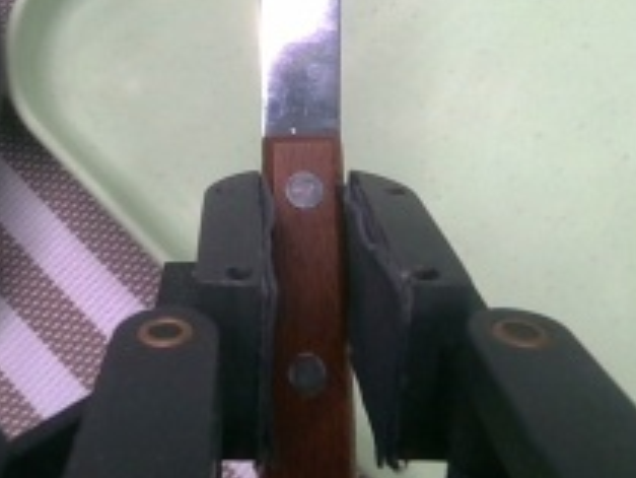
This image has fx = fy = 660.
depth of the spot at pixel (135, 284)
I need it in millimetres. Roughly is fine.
156 millimeters
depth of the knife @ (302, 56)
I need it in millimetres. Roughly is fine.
99 millimeters
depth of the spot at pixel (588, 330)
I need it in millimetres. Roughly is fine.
158 millimeters
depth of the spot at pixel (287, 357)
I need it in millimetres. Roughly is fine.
91 millimeters
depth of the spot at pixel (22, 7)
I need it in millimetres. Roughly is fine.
154 millimeters
